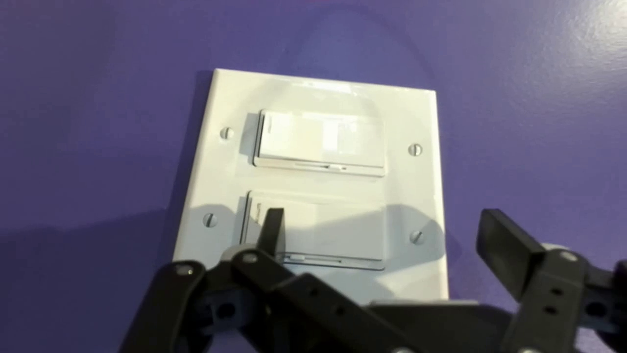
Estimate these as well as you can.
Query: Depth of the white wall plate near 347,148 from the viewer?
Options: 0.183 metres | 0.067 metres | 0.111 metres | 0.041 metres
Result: 0.183 metres
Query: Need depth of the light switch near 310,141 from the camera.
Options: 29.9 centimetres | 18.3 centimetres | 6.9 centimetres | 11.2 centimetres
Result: 18.3 centimetres
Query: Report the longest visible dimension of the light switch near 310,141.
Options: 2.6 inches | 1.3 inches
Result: 2.6 inches
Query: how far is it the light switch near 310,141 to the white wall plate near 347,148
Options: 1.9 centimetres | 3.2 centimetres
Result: 1.9 centimetres
